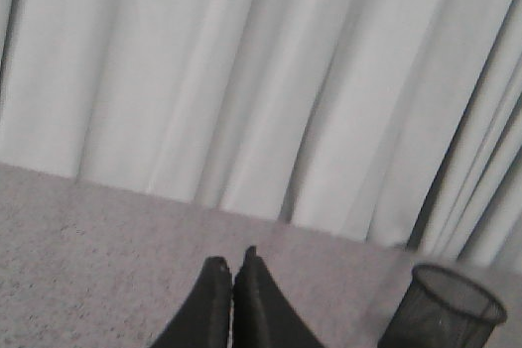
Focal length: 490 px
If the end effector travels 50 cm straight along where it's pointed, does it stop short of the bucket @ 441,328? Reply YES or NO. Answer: NO
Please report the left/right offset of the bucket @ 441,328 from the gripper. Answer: 19.2 cm right
